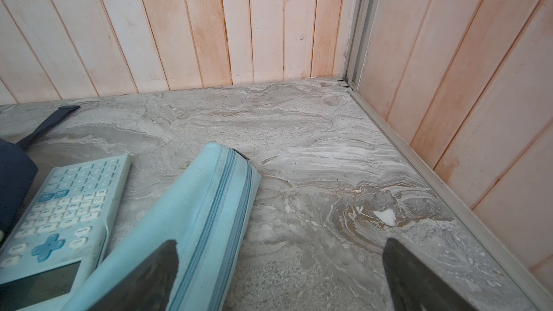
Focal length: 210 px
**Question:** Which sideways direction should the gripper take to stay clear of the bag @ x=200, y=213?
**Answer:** Right.

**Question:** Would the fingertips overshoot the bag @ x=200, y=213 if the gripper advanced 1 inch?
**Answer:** No.

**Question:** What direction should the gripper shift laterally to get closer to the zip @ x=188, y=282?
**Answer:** Left.

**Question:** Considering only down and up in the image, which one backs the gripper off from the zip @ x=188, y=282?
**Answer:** Up.

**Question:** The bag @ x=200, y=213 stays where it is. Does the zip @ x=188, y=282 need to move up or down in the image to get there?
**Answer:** Up.

